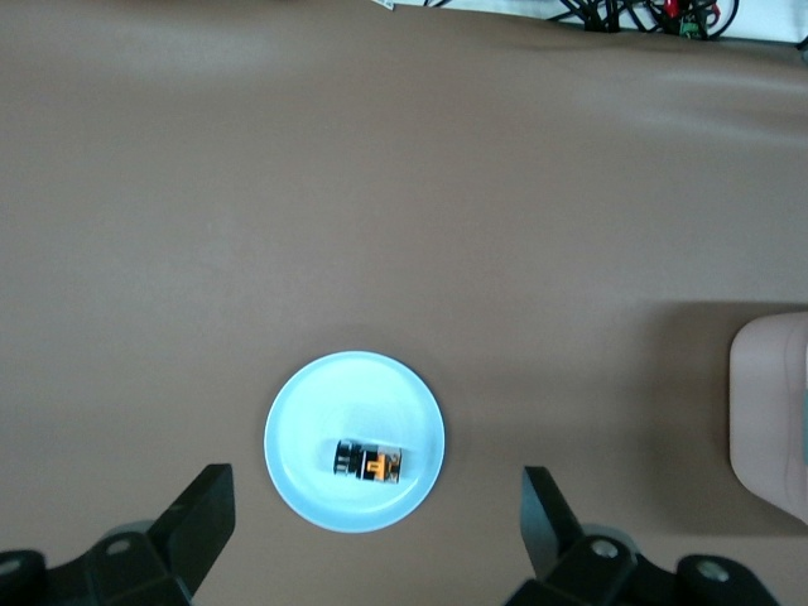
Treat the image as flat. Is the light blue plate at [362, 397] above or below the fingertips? above
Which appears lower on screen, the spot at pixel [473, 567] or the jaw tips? the spot at pixel [473, 567]
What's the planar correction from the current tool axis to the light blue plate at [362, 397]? 3.8 cm to the left; 6.3 cm down
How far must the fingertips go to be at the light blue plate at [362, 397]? approximately 36.0 cm
